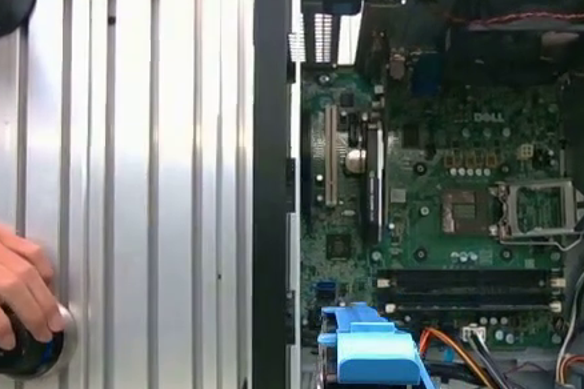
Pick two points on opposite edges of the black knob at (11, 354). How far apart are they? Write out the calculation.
Real size ≈ 4.3 cm
Opposite edges: (4, 374), (23, 326)
Size in the image = √((23 − 4)² + (374 − 326)²) = 52 px
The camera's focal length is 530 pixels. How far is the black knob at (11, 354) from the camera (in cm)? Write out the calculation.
Depth = focal length × real size / size in the image = 530 × 4.3 / 52 = 43.8 cm
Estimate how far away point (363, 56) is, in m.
0.432
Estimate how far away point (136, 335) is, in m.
0.471
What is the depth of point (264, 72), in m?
0.304
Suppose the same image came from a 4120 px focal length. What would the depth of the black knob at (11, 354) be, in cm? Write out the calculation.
Depth = focal length × real size / size in the image = 4120 × 4.3 / 52 = 340.7 cm
